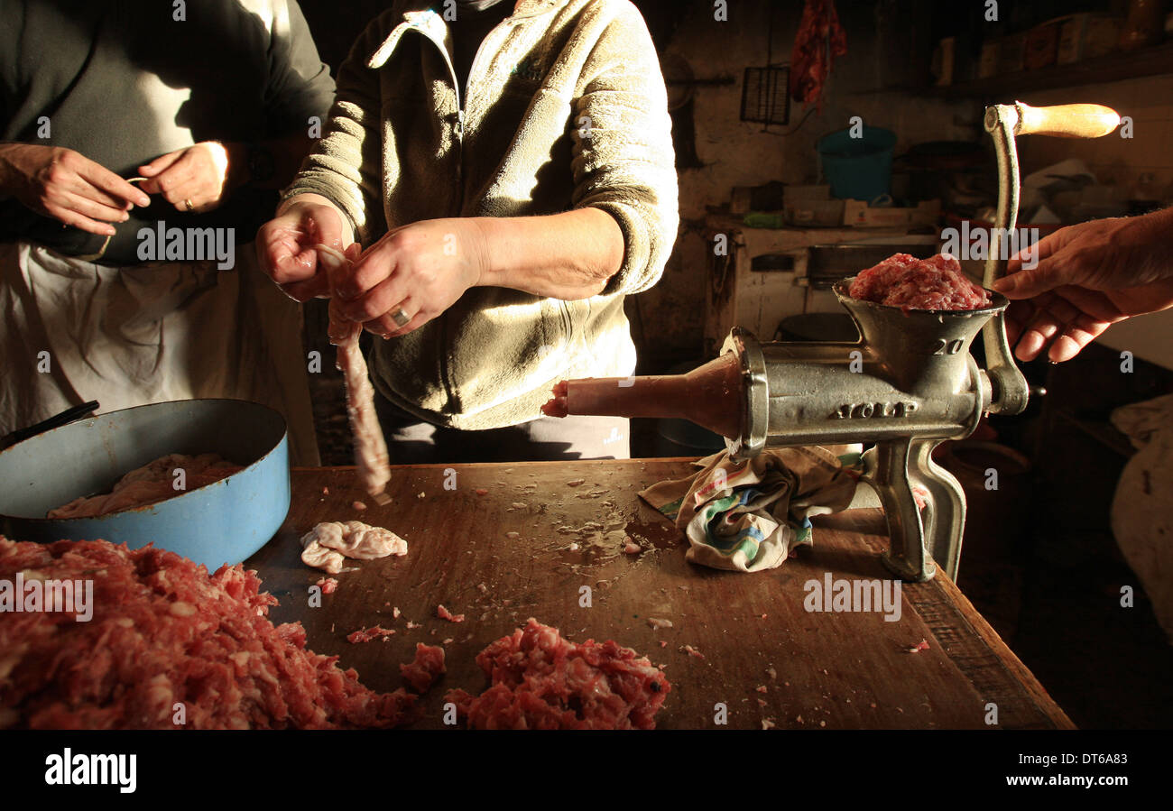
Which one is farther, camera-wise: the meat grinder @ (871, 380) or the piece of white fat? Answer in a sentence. Comparing the meat grinder @ (871, 380) with the piece of white fat, the object at greater depth is the piece of white fat.
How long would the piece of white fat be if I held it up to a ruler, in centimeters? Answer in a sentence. In the real world, the longest dimension of the piece of white fat is about 8.3 centimeters.
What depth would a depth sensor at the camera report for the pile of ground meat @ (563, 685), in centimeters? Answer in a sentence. The picture puts the pile of ground meat @ (563, 685) at a depth of 49.4 centimeters.
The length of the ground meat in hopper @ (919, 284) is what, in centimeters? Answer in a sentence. The overall length of the ground meat in hopper @ (919, 284) works out to 9.1 centimeters.
